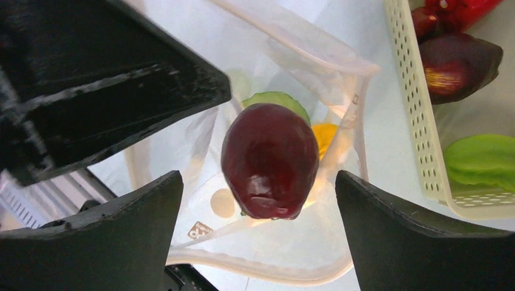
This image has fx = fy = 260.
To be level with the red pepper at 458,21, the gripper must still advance 212 millimetres.
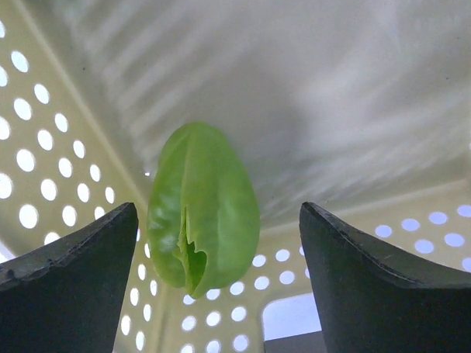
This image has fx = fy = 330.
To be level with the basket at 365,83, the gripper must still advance 54 millimetres.
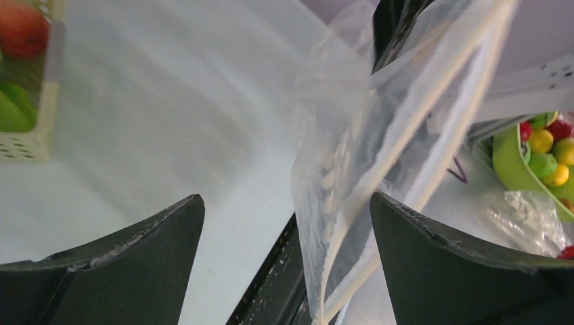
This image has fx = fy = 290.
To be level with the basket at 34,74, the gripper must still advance 233 millimetres.
